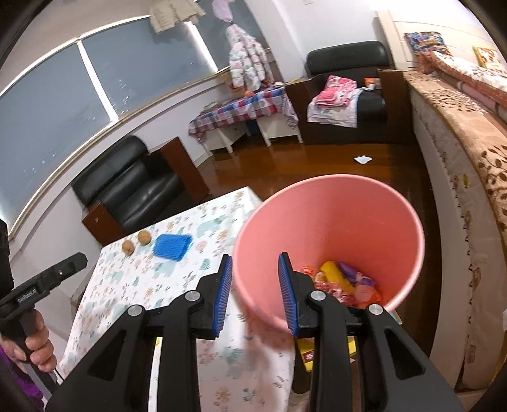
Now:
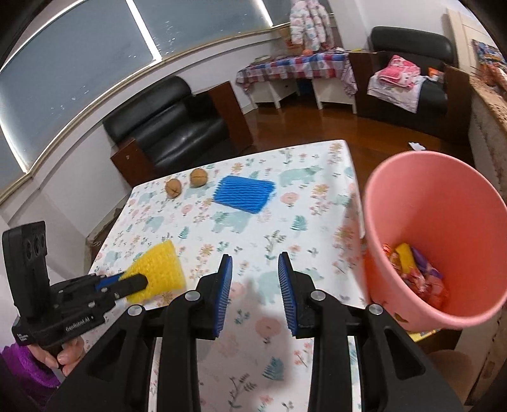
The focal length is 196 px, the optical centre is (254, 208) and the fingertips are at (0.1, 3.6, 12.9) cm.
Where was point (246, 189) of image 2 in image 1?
[173, 243]
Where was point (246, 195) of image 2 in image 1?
[173, 248]
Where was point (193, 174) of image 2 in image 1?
[140, 235]
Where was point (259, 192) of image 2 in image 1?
[180, 245]
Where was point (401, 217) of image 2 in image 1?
[310, 240]
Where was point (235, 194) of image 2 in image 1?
[166, 248]
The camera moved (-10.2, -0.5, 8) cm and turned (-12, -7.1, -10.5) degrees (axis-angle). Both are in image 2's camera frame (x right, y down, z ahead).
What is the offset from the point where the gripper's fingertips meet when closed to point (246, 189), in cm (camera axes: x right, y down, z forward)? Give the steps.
In image 1: (173, 243)
Lens distortion: too large to triangulate
Depth ≈ 28.0 cm
Right of the camera = (x − centre x) × depth ÷ focal length = (246 − 254) × 28.0 ÷ 196 = -1.1 cm
Down from the camera = (y − centre y) × depth ÷ focal length = (189 − 208) × 28.0 ÷ 196 = -2.7 cm
From the fingertips = (right, down, depth) − fingertips = (-1.1, -2.7, 28.0) − (0.1, 3.6, 12.9) = (-1.2, -6.3, 15.1) cm
Would closing now pinch that exact spot? no
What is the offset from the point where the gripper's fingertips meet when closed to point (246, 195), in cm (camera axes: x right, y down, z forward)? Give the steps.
In image 1: (173, 248)
Lens distortion: too large to triangulate
Depth ≈ 27.6 cm
Right of the camera = (x − centre x) × depth ÷ focal length = (246 − 254) × 27.6 ÷ 196 = -1.1 cm
Down from the camera = (y − centre y) × depth ÷ focal length = (195 − 208) × 27.6 ÷ 196 = -1.8 cm
From the fingertips = (right, down, depth) − fingertips = (-1.1, -1.8, 27.6) − (0.1, 3.6, 12.9) = (-1.2, -5.4, 14.7) cm
Would closing now pinch that exact spot? no
